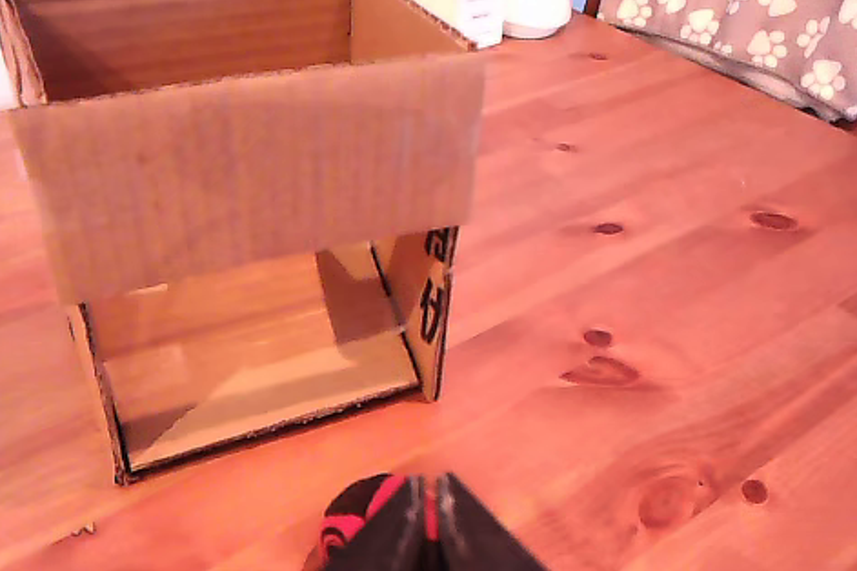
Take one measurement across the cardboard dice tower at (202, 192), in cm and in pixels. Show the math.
True size ≈ 15.7 cm
Edge pixels: (43, 235), (479, 119)
Size in pixels = √((479 - 43)² + (235 - 119)²) = 451 px
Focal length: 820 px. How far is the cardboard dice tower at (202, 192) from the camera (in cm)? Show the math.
Distance = focal length × true size / size in pixels = 820 × 15.7 / 451 = 28.5 cm
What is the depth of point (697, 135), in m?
0.621
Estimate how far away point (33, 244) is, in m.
0.478
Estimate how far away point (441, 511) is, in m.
0.113
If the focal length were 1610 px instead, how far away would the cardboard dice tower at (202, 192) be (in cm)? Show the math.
Distance = focal length × true size / size in pixels = 1610 × 15.7 / 451 = 56.0 cm
